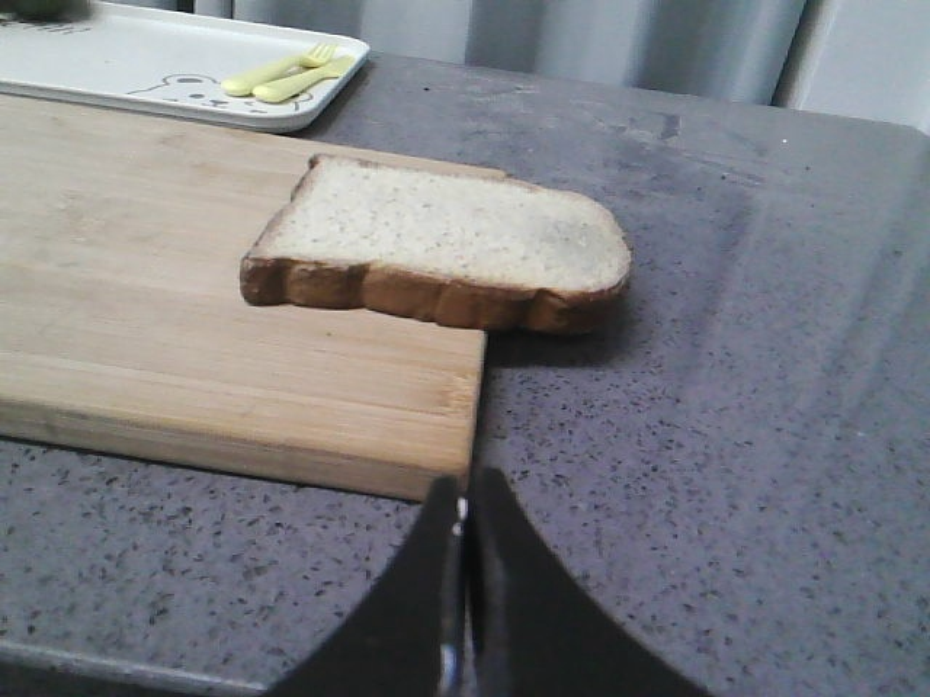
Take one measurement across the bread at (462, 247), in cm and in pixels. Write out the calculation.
Physical span: about 13.6 cm
Opposite edges: (265, 228), (629, 264)
Span in pixels = sqrt((629 - 265)^2 + (264 - 228)^2) = 366 px
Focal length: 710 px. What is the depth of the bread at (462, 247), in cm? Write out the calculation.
Distance = focal length * physical span / span in pixels = 710 * 13.6 / 366 = 26.4 cm
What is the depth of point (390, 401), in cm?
21.1
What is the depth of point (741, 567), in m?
0.194
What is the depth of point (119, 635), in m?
0.158
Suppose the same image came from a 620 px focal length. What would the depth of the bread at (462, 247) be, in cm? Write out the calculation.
Distance = focal length * physical span / span in pixels = 620 * 13.6 / 366 = 23.0 cm
